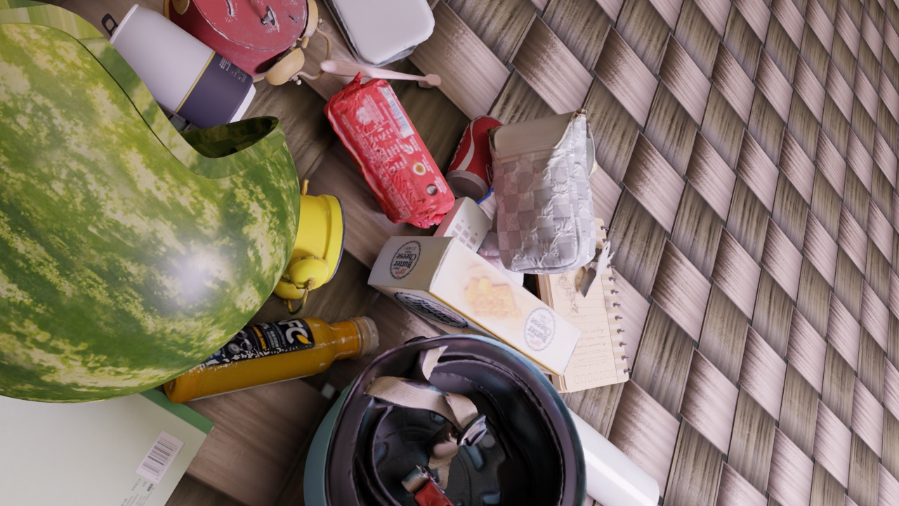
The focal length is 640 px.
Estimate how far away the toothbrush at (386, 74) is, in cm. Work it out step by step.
Opposite edges: (320, 65), (441, 82)
True size across the line of sight ≈ 13.2 cm
Size in the image = √((441 − 320)² + (82 − 65)²) = 122 px
Distance = focal length × true size ÷ size in the image = 640 × 13.2 ÷ 122 = 69.2 cm
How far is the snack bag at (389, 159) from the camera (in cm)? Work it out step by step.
Opposite edges: (347, 83), (432, 226)
True size across the line of sight ≈ 17.2 cm
Size in the image = √((432 − 347)² + (226 − 83)²) = 166 px
Distance = focal length × true size ÷ size in the image = 640 × 17.2 ÷ 166 = 66.3 cm
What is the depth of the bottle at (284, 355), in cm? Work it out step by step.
Opposite edges: (163, 384), (378, 339)
True size across the line of sight ≈ 19.2 cm
Size in the image = √((378 − 163)² + (384 − 339)²) = 220 px
Distance = focal length × true size ÷ size in the image = 640 × 19.2 ÷ 220 = 55.9 cm
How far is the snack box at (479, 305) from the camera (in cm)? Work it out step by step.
Opposite edges: (381, 248), (573, 351)
True size across the line of sight ≈ 22.2 cm
Size in the image = √((573 − 381)² + (351 − 248)²) = 218 px
Distance = focal length × true size ÷ size in the image = 640 × 22.2 ÷ 218 = 65.2 cm
